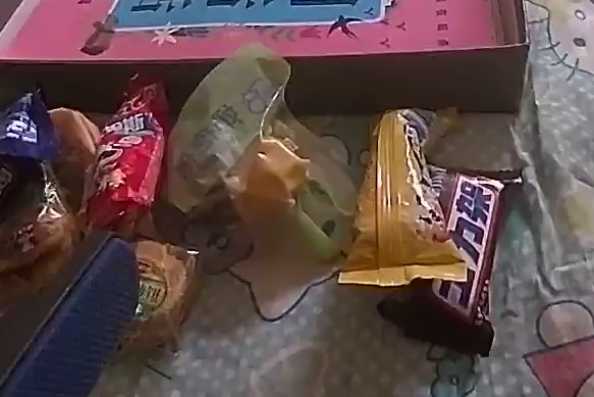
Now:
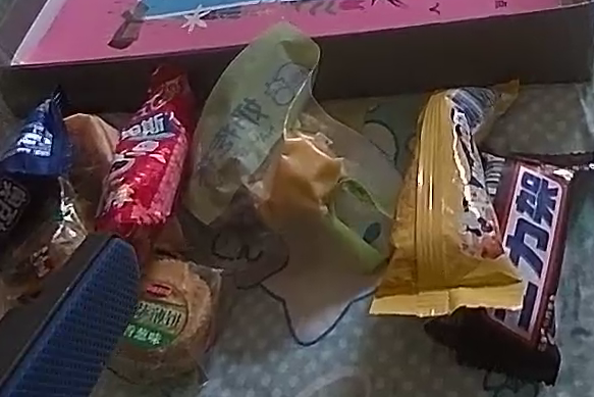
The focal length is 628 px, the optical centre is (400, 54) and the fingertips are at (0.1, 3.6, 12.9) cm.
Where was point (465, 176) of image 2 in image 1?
[416, 178]
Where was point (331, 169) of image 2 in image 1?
[299, 169]
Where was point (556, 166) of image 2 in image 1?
[489, 178]
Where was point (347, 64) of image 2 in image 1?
[305, 85]
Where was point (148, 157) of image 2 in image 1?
[133, 149]
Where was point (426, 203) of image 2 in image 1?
[384, 197]
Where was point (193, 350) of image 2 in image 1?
[170, 322]
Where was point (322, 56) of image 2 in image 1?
[292, 73]
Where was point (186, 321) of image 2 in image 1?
[165, 295]
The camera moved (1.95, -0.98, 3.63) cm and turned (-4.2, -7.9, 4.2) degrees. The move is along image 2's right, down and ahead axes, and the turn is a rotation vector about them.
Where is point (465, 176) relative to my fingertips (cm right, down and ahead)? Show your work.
In image 1: (416, 178)
Lens distortion: small
Without the rotation = (416, 178) rotated by (4.2, 7.9, -4.2) degrees = (510, 127)
Parallax in y = 127 - 176 = -49 px
Pixels from centre = 127 - 54 = 73 px
Depth = (focal length · move down - pixels from centre · move ahead) / parallax = (628 · (-0.98) - 73 · 3.63) / (-49) = (-615.44 - 264.99) / (-49) = -880.43 / (-49) = 18.0 cm
Right of the camera = (x - centre x) · depth / focal length = (465 - 400) · 18.0 / 628 = 1.9 cm
Down from the camera = (y - centre y) · depth / focal length = (176 - 54) · 18.0 / 628 = 3.5 cm
From the fingertips = (right, down, depth) - fingertips = (1.9, 3.5, 18.0) - (0.1, 3.6, 12.9) = (1.8, -0.1, 5.1) cm
Would closing now pinch that exact spot? no
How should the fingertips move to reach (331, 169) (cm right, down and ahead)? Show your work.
In image 1: (299, 169)
Lens distortion: small
Without the rotation = (299, 169) rotated by (4.2, 7.9, -4.2) degrees = (394, 125)
Parallax in x = 394 - 331 = 63 px
Pixels from centre = 394 - 400 = -6 px
Depth = (focal length · move right - pixels from centre · move ahead) / parallax = (628 · 1.95 - (-6) · 3.63) / 63 = (1224.6 - (-21.78)) / 63 = 1246.38 / 63 = 19.8 cm
Right of the camera = (x - centre x) · depth / focal length = (331 - 400) · 19.8 / 628 = -2.2 cm
Down from the camera = (y - centre y) · depth / focal length = (169 - 54) · 19.8 / 628 = 3.6 cm
From the fingertips = (right, down, depth) - fingertips = (-2.2, 3.6, 19.8) - (0.1, 3.6, 12.9) = (-2.3, 0.0, 6.9) cm
Would closing now pinch that exact spot? no
